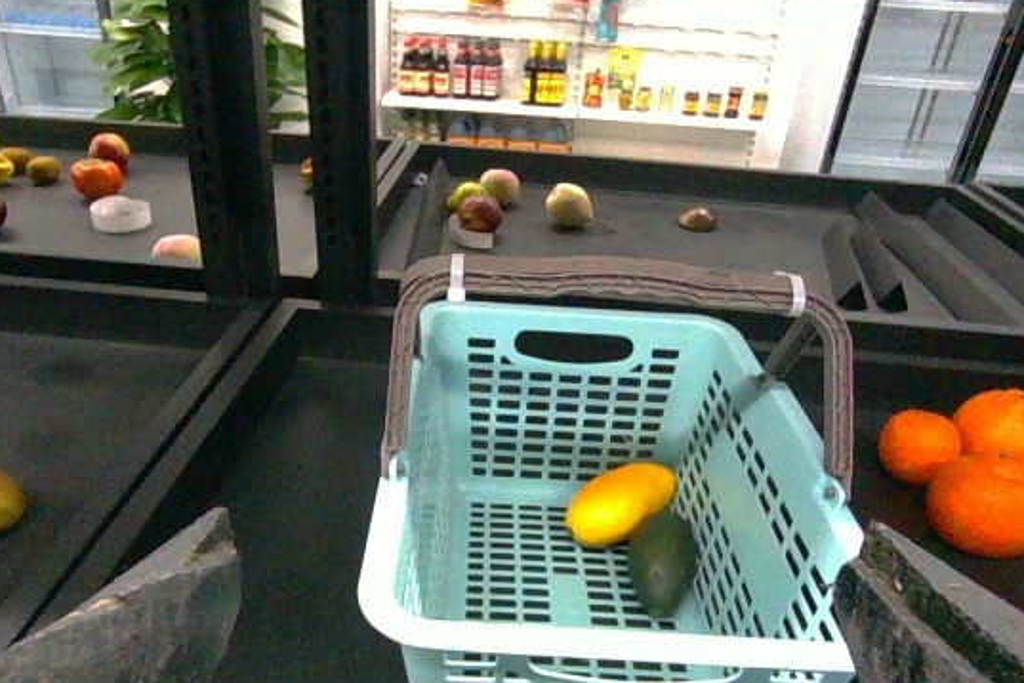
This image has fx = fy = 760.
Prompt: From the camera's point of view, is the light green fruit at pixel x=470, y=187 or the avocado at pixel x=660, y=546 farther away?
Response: The light green fruit.

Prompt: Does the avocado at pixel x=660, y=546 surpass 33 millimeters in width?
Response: Yes.

